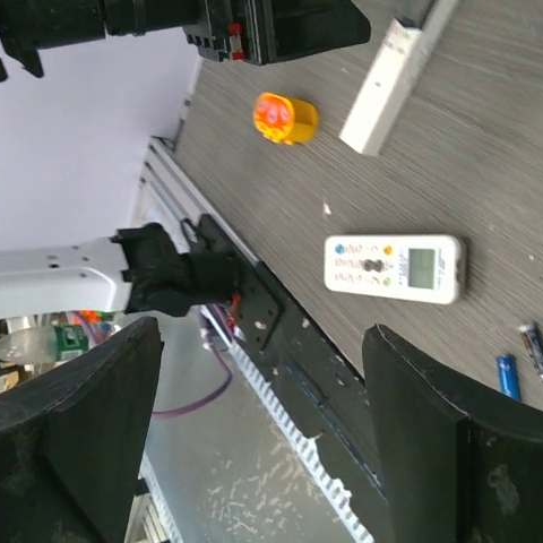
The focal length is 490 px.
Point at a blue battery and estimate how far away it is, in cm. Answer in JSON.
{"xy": [506, 361], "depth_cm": 32.9}
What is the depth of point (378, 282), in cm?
39.3
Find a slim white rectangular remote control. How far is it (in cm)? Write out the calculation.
Position in the image: (389, 266)
Edges: (395, 235), (395, 298)
Span in pixels = 298 - 235 = 63 px
Physical span ≈ 4.8 cm
Distance = focal length * physical span / span in pixels = 490 * 4.8 / 63 = 37.3 cm
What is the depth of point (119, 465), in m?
0.108
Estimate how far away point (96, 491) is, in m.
0.093
